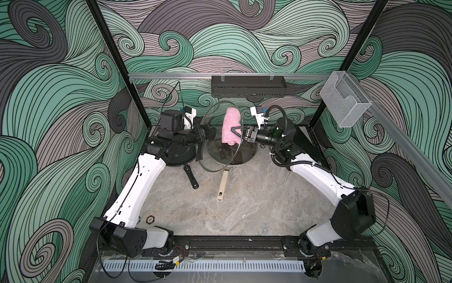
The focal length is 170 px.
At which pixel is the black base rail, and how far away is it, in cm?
(288, 245), 73.8 cm
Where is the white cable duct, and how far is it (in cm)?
(214, 266), 71.1 cm
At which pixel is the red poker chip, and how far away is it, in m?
(150, 219), 0.826 m
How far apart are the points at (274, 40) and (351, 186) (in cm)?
72.6
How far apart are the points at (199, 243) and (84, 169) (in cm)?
58.2
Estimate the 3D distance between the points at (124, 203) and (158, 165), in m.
0.116
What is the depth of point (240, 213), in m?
0.851
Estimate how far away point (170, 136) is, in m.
0.528
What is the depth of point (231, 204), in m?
0.876
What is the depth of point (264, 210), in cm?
85.4
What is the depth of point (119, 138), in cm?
94.4
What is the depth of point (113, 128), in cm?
88.2
